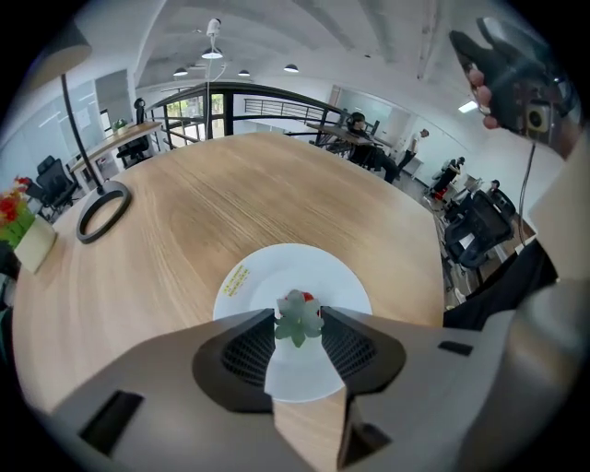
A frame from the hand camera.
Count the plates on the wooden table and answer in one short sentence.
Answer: There is one plate on the table.
Tell me the depth offset from the spot at (387, 275) to the spot at (336, 197). Answer in a sentence.
Answer: That's about 100 millimeters.
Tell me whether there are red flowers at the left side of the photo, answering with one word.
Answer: Yes
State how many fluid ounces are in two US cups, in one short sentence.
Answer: Two US cups contain 16 US fluid ounces.
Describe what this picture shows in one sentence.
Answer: A gripper holds a small pale green, plant-like object over a white plate on a wooden table, in an office with chairs, people and hanging lamps in the background.
